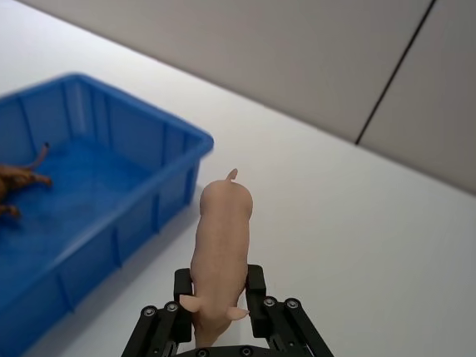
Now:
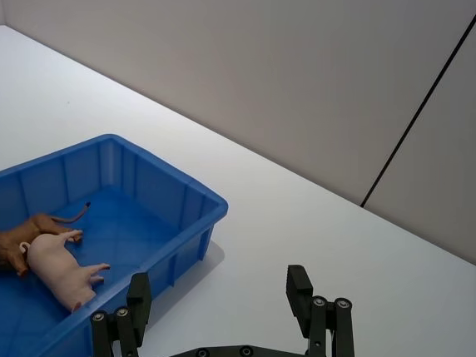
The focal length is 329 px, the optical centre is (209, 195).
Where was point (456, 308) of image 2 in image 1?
[458, 238]
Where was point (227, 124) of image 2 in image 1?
[208, 67]
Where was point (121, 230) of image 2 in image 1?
[97, 179]
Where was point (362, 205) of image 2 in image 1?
[357, 141]
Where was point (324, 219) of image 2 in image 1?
[317, 158]
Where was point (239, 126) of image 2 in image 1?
[221, 68]
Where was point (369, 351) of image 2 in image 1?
[372, 286]
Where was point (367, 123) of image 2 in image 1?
[360, 50]
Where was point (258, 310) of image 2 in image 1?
[253, 253]
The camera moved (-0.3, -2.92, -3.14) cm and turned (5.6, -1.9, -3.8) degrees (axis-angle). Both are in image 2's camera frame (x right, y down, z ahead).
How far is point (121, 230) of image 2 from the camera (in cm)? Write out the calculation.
Same point in image 1: (97, 179)
Lens distortion: small
With the camera's turn undone = (97, 179) rotated by (-5.6, 1.9, 3.8) degrees = (109, 204)
Disparity in y = 204 − 230 = -26 px
Pixels from centre = 204 − 195 = 9 px
Depth = (focal length × move down − pixels from centre × move ahead) ÷ disparity = (329 × (-2.92) − 9 × (-3.14)) ÷ (-26) = (-960.68 − (-28.26)) ÷ (-26) = -932.42 ÷ (-26) = 35.9 cm
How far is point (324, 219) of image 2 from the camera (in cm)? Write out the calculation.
Same point in image 1: (317, 158)
Lens distortion: small
With the camera's turn undone = (317, 158) rotated by (-5.6, 1.9, 3.8) degrees = (330, 198)
Disparity in y = 198 − 219 = -21 px
Pixels from centre = 198 − 195 = 3 px
Depth = (focal length × move down − pixels from centre × move ahead) ÷ disparity = (329 × (-2.92) − 3 × (-3.14)) ÷ (-21) = (-960.68 − (-9.42)) ÷ (-21) = -951.26 ÷ (-21) = 45.3 cm
